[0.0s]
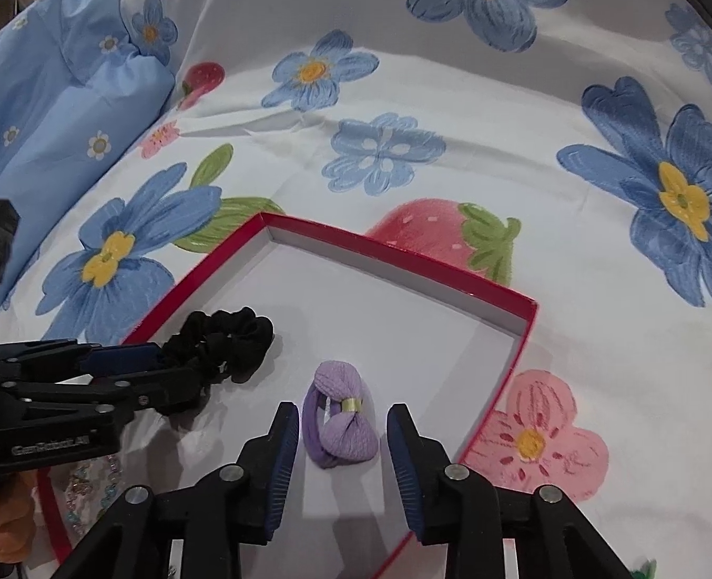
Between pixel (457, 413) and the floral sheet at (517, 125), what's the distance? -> 26.3 centimetres
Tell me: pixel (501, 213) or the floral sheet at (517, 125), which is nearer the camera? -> pixel (501, 213)
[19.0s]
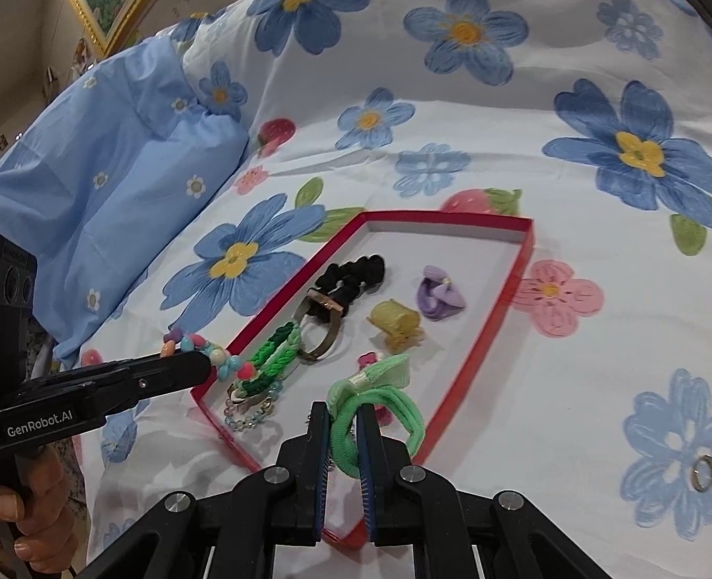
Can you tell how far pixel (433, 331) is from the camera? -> 24.7 centimetres
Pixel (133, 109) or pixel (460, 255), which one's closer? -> pixel (460, 255)
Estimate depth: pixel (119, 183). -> 60.1 centimetres
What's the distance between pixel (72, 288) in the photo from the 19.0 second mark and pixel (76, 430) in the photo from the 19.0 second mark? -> 64.8 centimetres
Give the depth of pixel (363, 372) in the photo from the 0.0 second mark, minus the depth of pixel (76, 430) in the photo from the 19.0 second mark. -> 8.9 centimetres
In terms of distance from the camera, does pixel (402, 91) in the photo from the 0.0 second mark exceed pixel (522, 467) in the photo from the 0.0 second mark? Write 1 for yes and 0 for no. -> 1
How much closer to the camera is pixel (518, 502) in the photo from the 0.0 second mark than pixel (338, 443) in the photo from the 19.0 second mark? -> 4.5 centimetres
